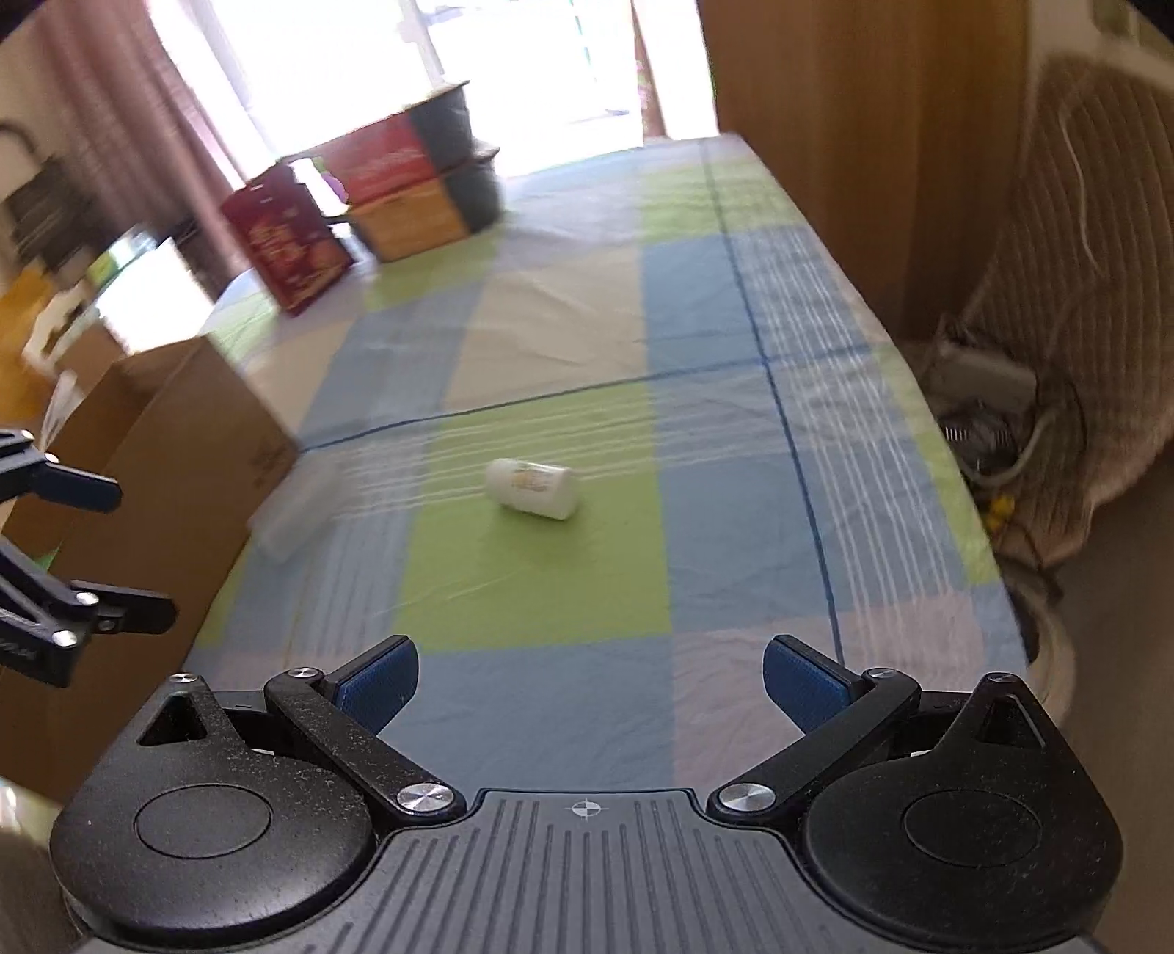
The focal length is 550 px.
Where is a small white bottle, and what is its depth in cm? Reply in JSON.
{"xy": [534, 488], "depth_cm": 28.6}
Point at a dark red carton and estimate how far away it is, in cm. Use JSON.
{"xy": [290, 235], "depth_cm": 49.6}
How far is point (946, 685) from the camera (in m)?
0.20
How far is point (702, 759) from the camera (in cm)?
21.2
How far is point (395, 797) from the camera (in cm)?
5.7
